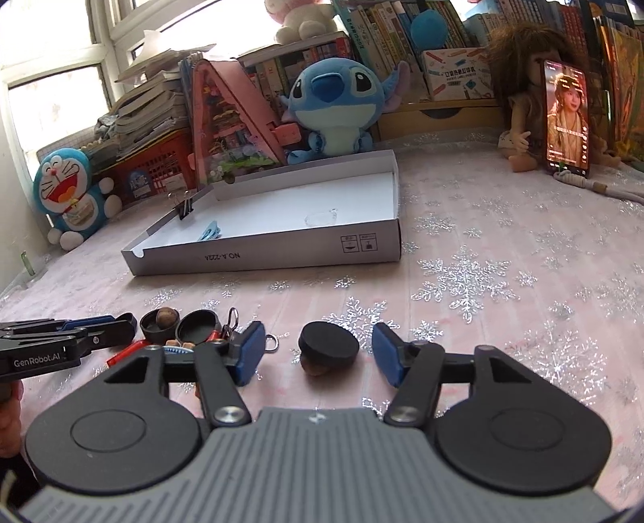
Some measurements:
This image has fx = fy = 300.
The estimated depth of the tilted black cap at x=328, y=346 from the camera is 153 millimetres.
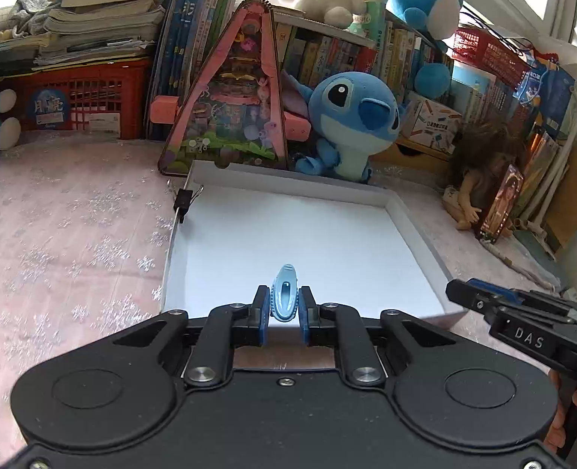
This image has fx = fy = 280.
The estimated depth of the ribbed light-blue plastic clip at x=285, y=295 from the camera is 161 millimetres.
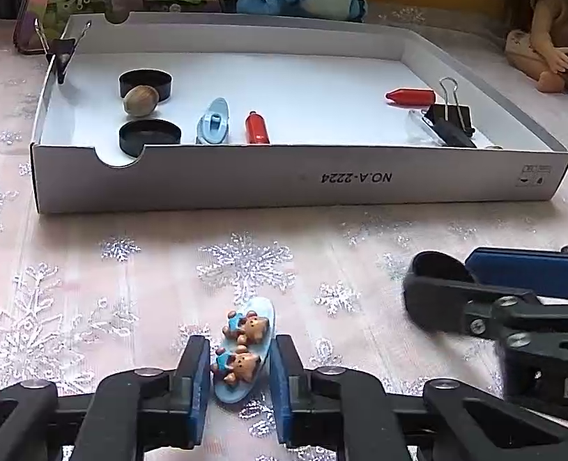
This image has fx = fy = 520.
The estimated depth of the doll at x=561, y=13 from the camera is 517 millimetres.
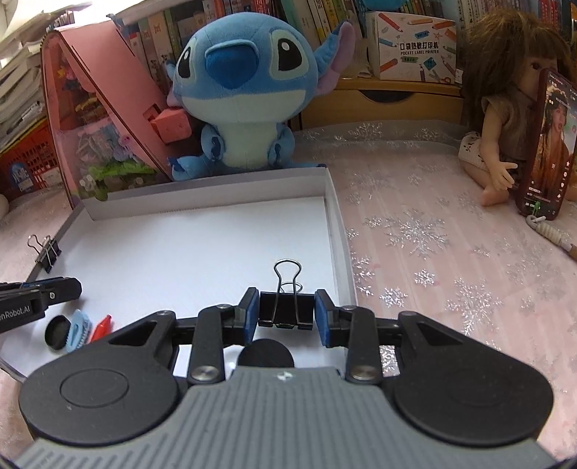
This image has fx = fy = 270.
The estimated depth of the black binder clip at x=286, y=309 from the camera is 143 millimetres.
